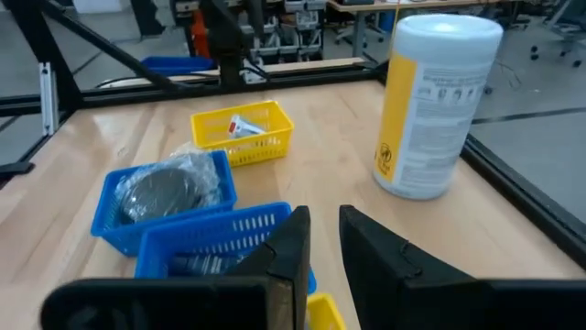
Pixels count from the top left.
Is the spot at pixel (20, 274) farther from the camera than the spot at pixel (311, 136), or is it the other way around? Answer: The spot at pixel (311, 136)
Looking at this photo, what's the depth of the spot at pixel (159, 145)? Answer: 53.9 centimeters
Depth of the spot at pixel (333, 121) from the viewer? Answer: 58.8 centimeters
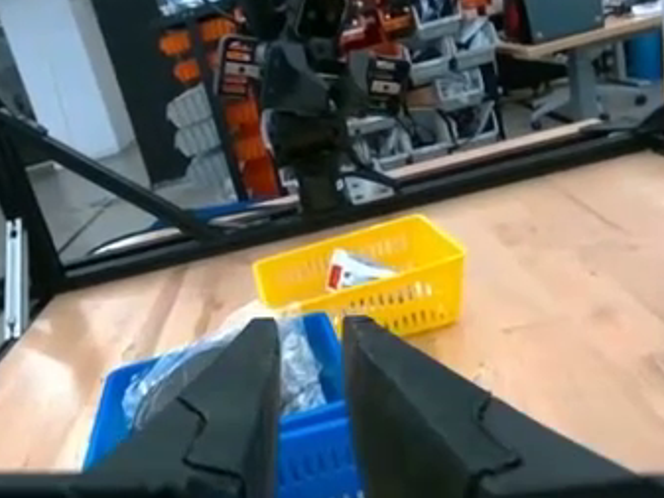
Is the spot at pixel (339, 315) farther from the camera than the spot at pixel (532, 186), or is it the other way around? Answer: The spot at pixel (532, 186)
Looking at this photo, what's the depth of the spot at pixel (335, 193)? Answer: 75.7 centimeters
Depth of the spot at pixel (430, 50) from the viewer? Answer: 230.0 centimeters
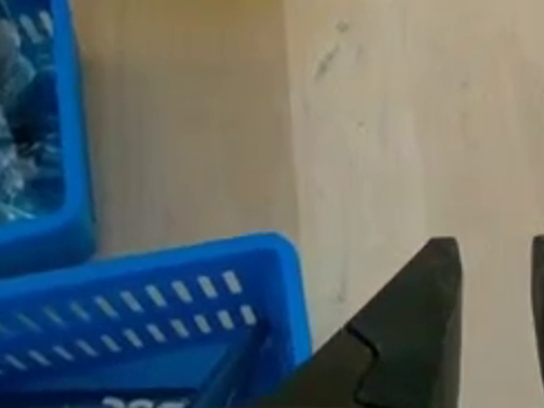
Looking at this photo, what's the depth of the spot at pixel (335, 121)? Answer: 27.4 centimeters
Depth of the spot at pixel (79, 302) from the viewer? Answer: 21.1 centimeters
